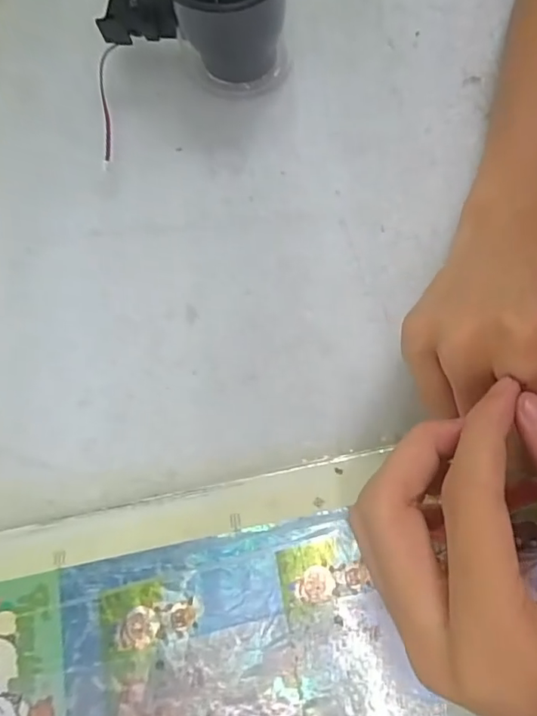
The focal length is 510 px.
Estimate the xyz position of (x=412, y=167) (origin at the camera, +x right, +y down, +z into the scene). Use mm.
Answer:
(77, -100, 255)

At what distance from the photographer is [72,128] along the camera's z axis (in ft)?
0.922

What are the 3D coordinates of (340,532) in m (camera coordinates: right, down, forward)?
(0.031, 0.069, 0.204)

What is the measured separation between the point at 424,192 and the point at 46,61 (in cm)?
21.4

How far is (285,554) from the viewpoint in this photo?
0.204 m

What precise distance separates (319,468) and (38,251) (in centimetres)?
16.7

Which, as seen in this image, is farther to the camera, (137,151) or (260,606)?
(137,151)

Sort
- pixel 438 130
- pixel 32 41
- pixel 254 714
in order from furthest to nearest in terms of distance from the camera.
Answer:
pixel 32 41 > pixel 438 130 > pixel 254 714

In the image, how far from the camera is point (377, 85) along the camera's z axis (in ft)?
0.887

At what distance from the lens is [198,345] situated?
0.238 m

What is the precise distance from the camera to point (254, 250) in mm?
248

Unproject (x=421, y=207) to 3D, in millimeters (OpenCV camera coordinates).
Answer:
(80, -76, 247)

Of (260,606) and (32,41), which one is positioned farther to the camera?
(32,41)

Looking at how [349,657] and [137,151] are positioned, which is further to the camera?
[137,151]

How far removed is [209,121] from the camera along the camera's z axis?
0.269 metres

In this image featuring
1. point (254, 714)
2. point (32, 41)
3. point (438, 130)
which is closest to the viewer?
point (254, 714)

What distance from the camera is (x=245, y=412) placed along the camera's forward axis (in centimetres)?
22.7

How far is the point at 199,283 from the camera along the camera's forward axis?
0.810ft

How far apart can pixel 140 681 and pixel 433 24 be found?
0.345 meters

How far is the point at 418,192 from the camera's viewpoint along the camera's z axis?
0.250 meters

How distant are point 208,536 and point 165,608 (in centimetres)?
2.9

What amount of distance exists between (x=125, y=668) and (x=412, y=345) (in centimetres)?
15.7

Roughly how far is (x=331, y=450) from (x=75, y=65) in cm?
24.4
